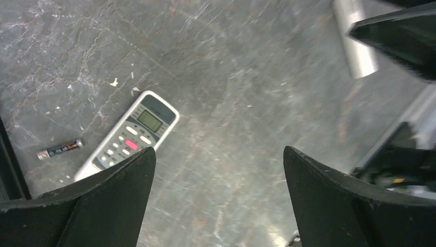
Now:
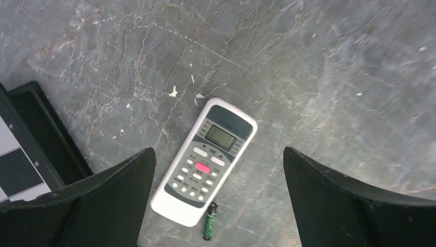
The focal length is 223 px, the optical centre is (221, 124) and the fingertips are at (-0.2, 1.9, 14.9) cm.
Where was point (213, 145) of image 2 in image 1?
[143, 126]
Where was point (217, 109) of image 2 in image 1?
[150, 98]
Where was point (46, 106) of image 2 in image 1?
out of view
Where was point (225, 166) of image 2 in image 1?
[151, 145]
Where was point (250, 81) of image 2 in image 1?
[176, 84]
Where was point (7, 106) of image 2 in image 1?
out of view
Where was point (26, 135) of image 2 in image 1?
out of view
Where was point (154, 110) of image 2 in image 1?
[94, 94]
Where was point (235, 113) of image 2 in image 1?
[163, 103]
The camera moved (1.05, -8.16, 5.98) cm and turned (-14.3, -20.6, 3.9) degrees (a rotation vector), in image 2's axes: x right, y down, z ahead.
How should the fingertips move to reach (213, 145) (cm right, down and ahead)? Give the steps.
In image 1: (143, 126)
Lens distortion: small
Corrected for the turn = (143, 126) rotated by (14.3, 20.6, -3.9) degrees = (224, 73)
Disparity in y = 73 − 145 = -72 px
Pixels from centre = 73 − 124 = -51 px
Depth = (focal length × move down − pixels from centre × move ahead) / disparity = (223 × (-8.16) − (-51) × 5.98) / (-72) = (-1819.68 − (-304.98)) / (-72) = -1514.7 / (-72) = 21.0 cm
Right of the camera = (x − centre x) × depth / focal length = (213 − 221) × 21.0 / 223 = -0.8 cm
Down from the camera = (y − centre y) × depth / focal length = (145 − 124) × 21.0 / 223 = 2.0 cm
Offset = (right, down, depth) − fingertips = (-0.8, 2.0, 21.0) − (-0.2, 1.9, 14.9) = (-0.6, 0.1, 6.1) cm
Between the fingers? no
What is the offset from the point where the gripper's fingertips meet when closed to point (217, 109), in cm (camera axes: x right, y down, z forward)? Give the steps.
In image 1: (150, 98)
Lens distortion: small
Corrected for the turn = (150, 98) rotated by (14.3, 20.6, -3.9) degrees = (228, 43)
Disparity in y = 43 − 109 = -66 px
Pixels from centre = 43 − 124 = -81 px
Depth = (focal length × move down − pixels from centre × move ahead) / disparity = (223 × (-8.16) − (-81) × 5.98) / (-66) = (-1819.68 − (-484.38)) / (-66) = -1335.3 / (-66) = 20.2 cm
Right of the camera = (x − centre x) × depth / focal length = (217 − 221) × 20.2 / 223 = -0.4 cm
Down from the camera = (y − centre y) × depth / focal length = (109 − 124) × 20.2 / 223 = -1.4 cm
Offset = (right, down, depth) − fingertips = (-0.4, -1.4, 20.2) − (-0.2, 1.9, 14.9) = (-0.2, -3.3, 5.3) cm
Between the fingers? no
